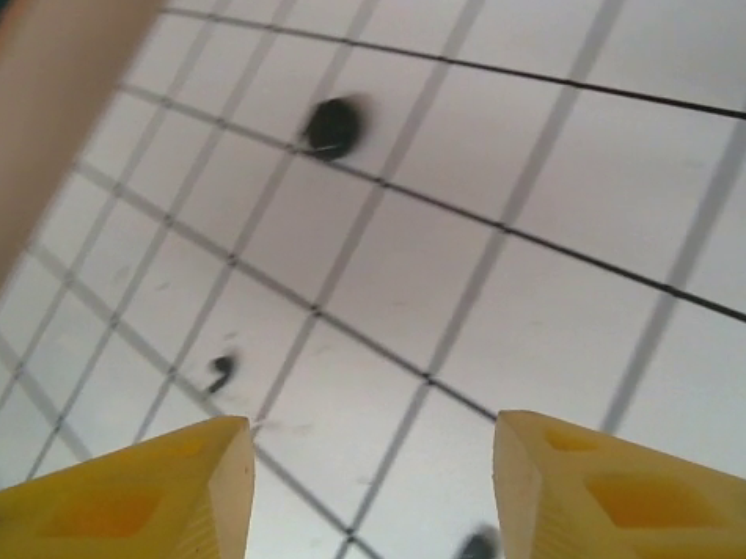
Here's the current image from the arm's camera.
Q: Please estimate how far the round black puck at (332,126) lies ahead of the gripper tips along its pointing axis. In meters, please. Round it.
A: 0.38
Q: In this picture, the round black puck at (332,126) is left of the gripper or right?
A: left
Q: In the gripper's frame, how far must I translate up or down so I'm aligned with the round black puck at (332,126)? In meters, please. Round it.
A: 0.07 down
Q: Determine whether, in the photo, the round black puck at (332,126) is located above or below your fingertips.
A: above
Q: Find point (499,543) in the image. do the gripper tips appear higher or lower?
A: higher
